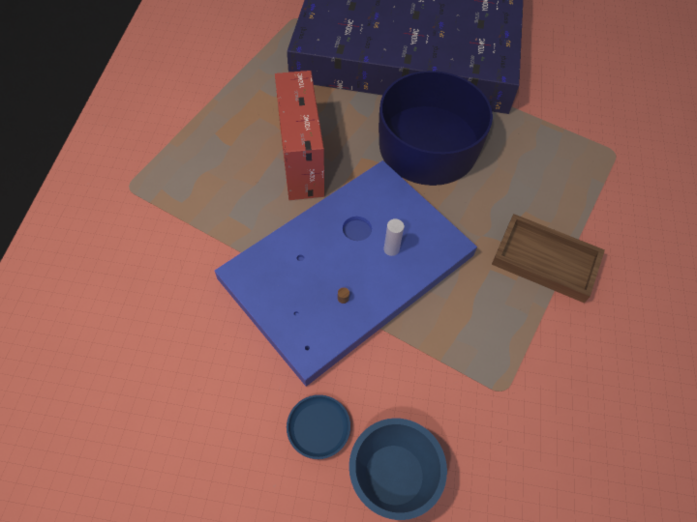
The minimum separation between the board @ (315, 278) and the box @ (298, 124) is 0.01 m.
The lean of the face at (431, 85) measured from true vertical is 2°.
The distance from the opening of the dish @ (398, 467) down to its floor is 0.03 m.
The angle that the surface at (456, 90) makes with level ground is 88°.
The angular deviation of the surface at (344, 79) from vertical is 0°.
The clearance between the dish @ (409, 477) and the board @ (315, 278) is 0.06 m.
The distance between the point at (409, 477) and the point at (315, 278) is 0.18 m.
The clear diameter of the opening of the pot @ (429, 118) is 0.11 m.
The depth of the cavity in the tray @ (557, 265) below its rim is 0.01 m.
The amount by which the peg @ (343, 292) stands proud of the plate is 0.01 m.
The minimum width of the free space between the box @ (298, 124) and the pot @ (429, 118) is 0.06 m.
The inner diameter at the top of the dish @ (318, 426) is 0.05 m.
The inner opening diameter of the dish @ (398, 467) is 0.06 m.
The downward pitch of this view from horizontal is 60°.
